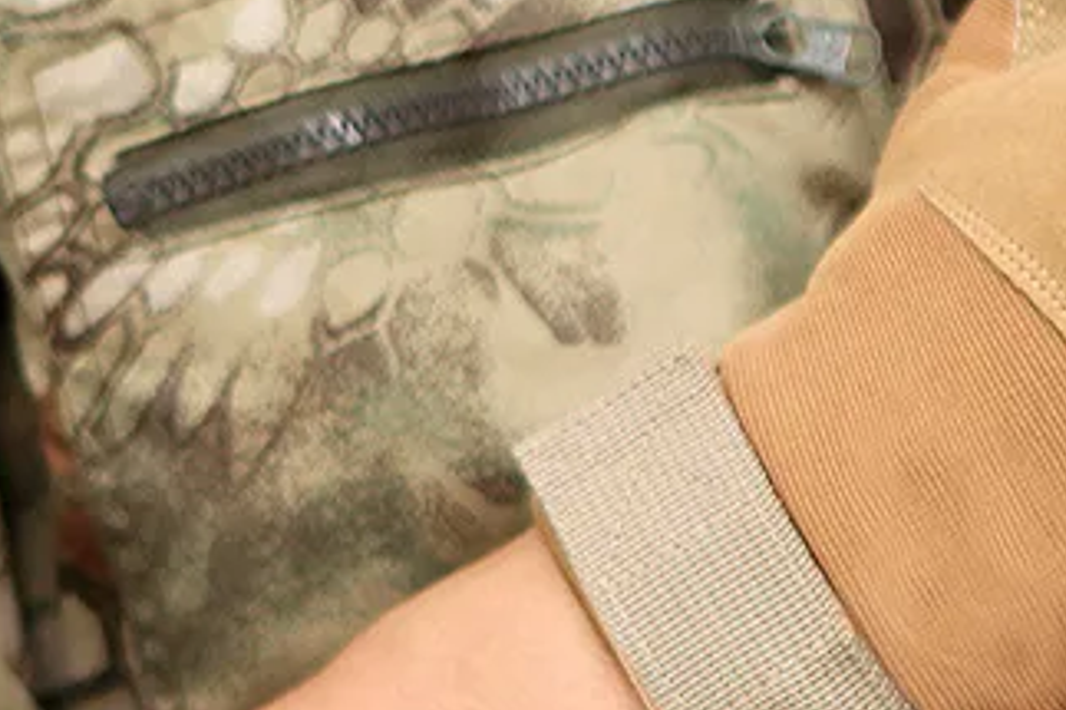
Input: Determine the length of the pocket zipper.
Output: 0.106 m
